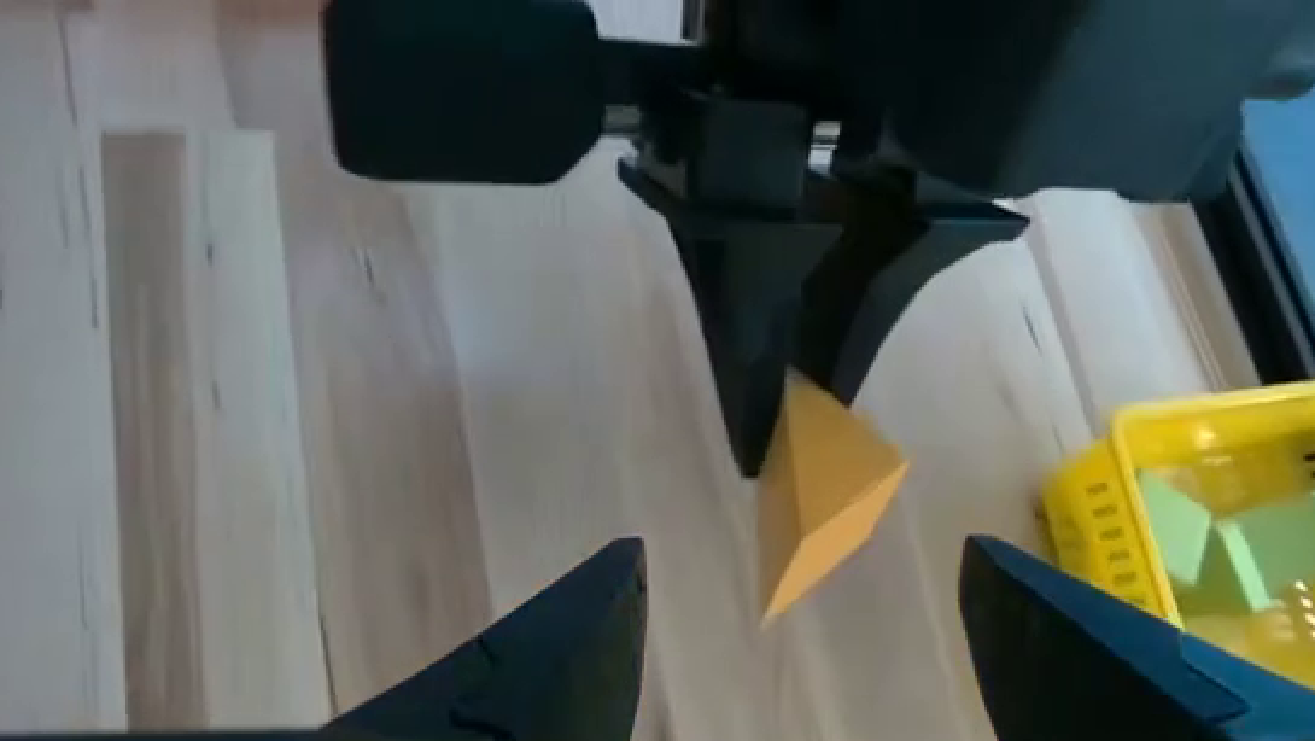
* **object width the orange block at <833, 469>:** 3 cm.
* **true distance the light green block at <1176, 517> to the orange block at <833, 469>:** 15 cm.
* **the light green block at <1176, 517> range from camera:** 26 cm.
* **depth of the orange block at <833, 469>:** 18 cm.
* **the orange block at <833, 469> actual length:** 5 cm.
